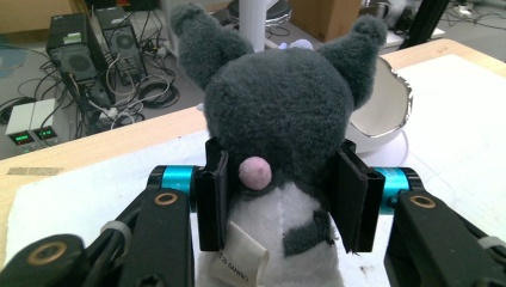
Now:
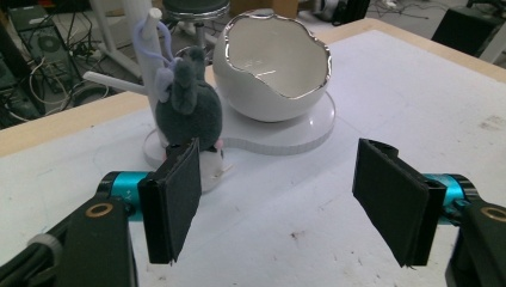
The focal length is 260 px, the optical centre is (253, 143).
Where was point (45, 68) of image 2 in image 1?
[119, 63]
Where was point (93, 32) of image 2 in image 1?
[162, 32]
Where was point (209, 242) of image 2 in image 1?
hidden
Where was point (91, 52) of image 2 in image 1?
[157, 49]
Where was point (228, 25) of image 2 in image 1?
hidden
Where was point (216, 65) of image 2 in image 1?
hidden
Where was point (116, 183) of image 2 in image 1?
on the gripper
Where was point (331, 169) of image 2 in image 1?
hidden
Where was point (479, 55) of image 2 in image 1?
out of view
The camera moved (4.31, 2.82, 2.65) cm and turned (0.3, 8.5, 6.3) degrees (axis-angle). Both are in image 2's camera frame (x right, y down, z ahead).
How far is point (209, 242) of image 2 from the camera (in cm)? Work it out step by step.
In image 1: hidden, so can't triangulate
Depth by eye ≈ 22.4 cm
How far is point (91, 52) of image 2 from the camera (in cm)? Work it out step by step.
In image 1: (157, 49)
Lens distortion: small
Corrected for the turn = (157, 49) rotated by (-0.3, -8.5, -6.3) degrees = (100, 58)
Disparity in x = 100 - 91 = 9 px, too small to triangulate
Depth by eye ≈ 156.9 cm
